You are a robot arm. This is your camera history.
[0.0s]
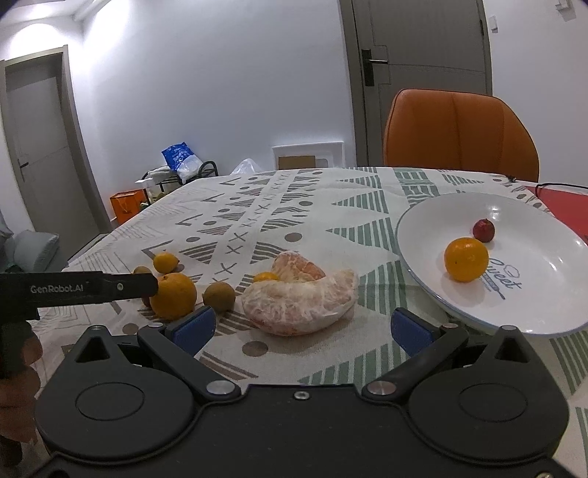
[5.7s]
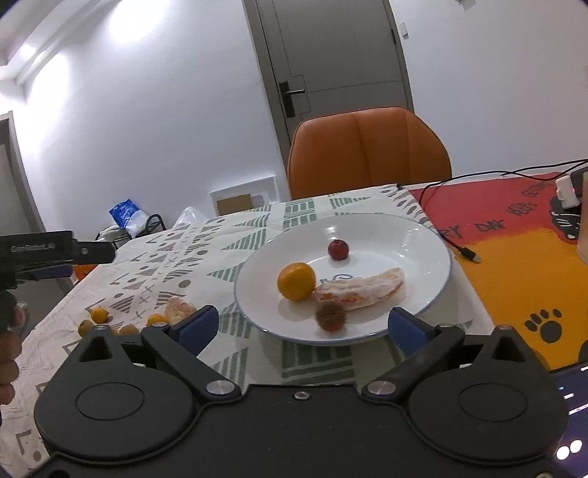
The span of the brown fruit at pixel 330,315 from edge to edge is 26 mm.
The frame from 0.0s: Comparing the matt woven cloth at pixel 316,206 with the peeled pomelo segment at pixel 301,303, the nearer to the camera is the peeled pomelo segment.
